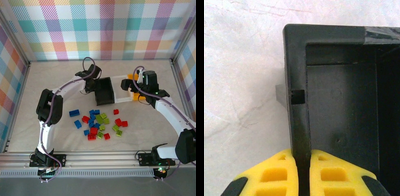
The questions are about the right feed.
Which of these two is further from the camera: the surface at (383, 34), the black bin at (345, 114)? the black bin at (345, 114)
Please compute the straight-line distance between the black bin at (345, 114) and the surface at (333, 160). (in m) about 0.088m
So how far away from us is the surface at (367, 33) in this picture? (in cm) about 8.3cm
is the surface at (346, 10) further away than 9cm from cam yep
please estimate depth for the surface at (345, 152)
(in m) about 0.161m
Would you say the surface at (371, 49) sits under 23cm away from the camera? yep
